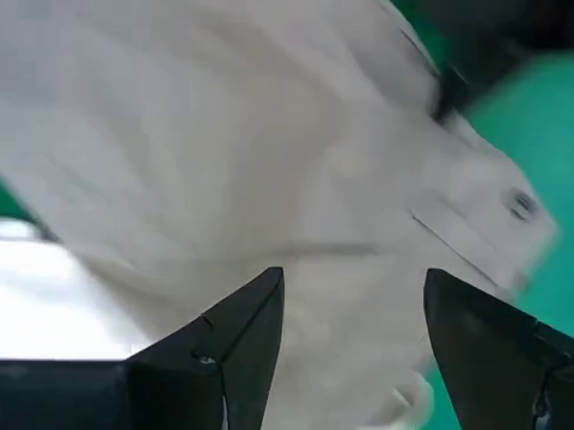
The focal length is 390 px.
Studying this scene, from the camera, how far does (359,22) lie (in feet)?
0.869

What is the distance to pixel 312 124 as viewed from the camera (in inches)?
10.71

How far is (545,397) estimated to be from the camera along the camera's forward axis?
0.054 m

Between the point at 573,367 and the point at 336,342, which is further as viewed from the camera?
the point at 336,342

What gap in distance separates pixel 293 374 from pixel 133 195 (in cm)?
16.1

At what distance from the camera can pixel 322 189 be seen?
0.892ft

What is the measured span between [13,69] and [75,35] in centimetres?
4.4

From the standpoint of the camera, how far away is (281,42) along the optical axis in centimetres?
26.1

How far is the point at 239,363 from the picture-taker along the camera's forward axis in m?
0.067

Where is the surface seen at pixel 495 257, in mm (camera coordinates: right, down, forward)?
(156, 32, 280)

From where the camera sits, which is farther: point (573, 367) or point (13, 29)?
point (13, 29)

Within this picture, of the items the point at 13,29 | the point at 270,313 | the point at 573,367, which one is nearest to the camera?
the point at 573,367

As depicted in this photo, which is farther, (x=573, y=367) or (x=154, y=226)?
(x=154, y=226)

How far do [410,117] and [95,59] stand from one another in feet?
0.715

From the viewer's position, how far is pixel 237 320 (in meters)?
0.073

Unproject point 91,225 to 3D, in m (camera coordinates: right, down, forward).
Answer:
(-0.126, 0.007, 0.257)

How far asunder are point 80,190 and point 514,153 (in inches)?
12.36

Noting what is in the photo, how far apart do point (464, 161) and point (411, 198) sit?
50 mm

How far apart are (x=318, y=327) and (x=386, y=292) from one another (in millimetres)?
55

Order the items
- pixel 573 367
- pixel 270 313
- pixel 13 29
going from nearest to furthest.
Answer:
pixel 573 367 → pixel 270 313 → pixel 13 29

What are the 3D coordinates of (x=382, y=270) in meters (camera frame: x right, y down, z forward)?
(0.068, 0.040, 0.274)

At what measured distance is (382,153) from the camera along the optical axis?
0.276 metres

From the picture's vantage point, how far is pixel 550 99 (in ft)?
0.966
